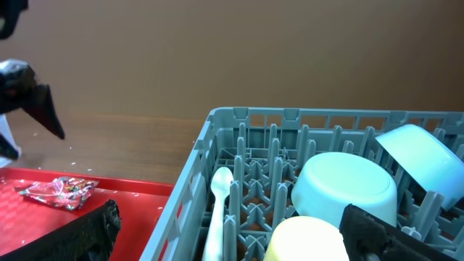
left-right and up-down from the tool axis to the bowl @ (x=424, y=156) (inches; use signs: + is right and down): 9.0, 2.8
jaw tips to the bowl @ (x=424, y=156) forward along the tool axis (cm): 16.5
